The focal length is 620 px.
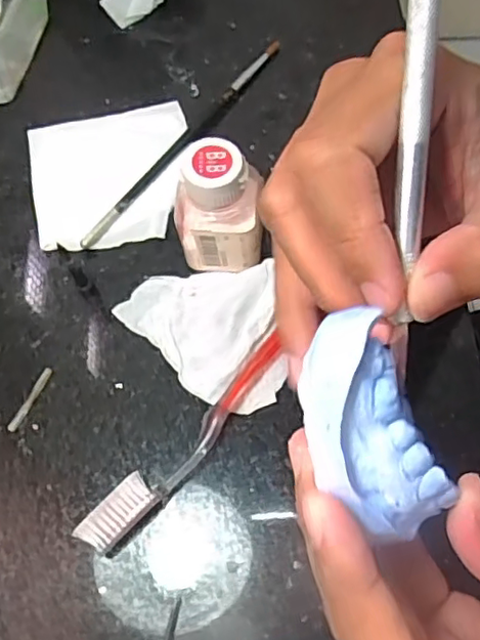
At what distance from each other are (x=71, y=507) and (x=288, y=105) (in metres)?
0.271

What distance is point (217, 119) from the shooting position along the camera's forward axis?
39.8 cm

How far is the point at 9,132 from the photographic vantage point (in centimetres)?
39.3

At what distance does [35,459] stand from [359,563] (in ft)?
0.718

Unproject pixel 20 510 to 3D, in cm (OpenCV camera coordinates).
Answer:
(-10.3, 9.1, 30.3)

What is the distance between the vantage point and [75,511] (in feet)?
0.985

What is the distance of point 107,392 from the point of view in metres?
0.325

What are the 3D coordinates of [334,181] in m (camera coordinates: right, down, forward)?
(0.024, -0.034, 0.154)

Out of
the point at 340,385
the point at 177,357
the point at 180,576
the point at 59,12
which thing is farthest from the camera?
the point at 59,12

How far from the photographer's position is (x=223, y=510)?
0.295 m

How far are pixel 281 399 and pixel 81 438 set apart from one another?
10.2 cm

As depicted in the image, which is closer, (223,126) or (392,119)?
(392,119)

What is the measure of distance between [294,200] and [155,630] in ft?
0.678

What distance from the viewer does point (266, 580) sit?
0.280m

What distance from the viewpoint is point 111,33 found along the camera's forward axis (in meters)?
0.434

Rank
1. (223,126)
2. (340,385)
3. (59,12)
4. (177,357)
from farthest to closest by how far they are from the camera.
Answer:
1. (59,12)
2. (223,126)
3. (177,357)
4. (340,385)

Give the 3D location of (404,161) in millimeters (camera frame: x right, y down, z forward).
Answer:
(43, -42, 161)

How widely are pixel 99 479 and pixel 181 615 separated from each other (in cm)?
7.5

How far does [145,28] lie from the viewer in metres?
0.435

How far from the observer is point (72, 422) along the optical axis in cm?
32.0

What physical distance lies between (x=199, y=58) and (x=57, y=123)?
0.332ft

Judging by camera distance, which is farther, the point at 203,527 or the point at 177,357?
the point at 177,357
